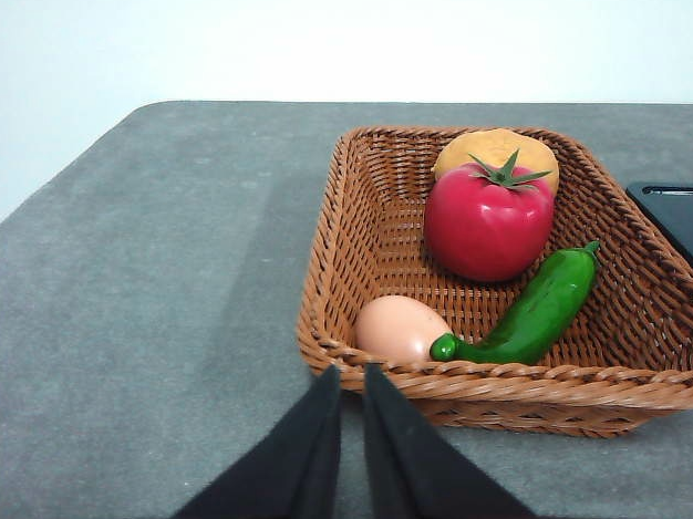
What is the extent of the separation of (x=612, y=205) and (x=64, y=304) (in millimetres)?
356

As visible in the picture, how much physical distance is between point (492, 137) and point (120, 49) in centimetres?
52.7

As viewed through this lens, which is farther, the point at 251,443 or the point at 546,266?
the point at 546,266

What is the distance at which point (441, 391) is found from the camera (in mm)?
195

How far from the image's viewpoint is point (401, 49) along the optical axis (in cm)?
66.6

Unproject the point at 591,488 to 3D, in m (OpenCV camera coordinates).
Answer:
(0.108, 0.101, 0.221)

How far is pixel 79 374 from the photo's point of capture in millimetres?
277

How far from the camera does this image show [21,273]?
0.354m

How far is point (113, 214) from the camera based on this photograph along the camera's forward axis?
42.6 centimetres

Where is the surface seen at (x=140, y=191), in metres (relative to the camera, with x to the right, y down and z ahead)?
(-0.187, -0.061, 0.461)

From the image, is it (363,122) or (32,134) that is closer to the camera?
(363,122)

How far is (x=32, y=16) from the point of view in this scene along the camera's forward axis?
0.634 m

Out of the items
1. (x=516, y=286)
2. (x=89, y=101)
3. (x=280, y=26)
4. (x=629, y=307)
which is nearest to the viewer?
(x=629, y=307)

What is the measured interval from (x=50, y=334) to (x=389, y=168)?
0.907 feet

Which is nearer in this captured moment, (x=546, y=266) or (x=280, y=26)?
(x=546, y=266)

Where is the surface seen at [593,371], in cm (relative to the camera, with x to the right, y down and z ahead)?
(9.5, 4.3, 19.2)

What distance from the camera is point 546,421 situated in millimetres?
232

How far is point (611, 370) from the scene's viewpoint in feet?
0.632

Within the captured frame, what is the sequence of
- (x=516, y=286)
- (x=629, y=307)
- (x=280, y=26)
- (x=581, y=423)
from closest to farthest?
(x=581, y=423) → (x=629, y=307) → (x=516, y=286) → (x=280, y=26)

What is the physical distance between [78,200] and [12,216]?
50 millimetres

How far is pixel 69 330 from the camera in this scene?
0.306 m

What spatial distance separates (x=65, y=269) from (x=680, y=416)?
38.8cm

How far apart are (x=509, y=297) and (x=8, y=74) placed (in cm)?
70.7
